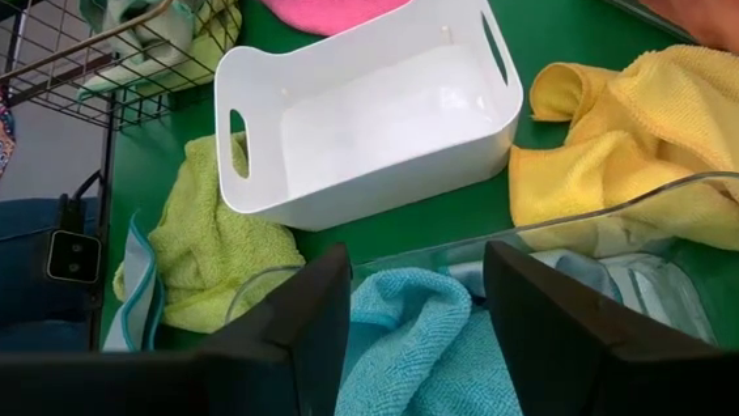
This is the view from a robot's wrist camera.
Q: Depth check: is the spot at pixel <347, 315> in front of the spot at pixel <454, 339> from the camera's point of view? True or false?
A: true
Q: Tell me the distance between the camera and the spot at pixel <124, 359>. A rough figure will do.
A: Close to 4 centimeters.
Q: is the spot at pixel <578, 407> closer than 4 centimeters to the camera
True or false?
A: false
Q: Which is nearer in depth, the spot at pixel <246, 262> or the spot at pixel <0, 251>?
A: The nearer one is the spot at pixel <246, 262>.
